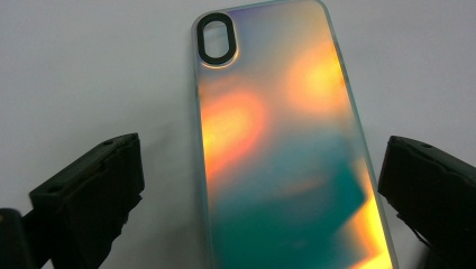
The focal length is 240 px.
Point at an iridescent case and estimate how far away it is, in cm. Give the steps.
Pixel: (294, 218)
Opposite edges: (202, 152), (361, 131)
Size in the image = √((361 − 202)² + (152 − 131)²) = 160 px
Real size ≈ 7.4 cm
Depth = focal length × real size / size in the image = 240 × 7.4 / 160 = 11.1 cm
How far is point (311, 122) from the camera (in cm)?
11.3
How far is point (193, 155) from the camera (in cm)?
12.1
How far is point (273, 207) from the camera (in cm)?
10.4
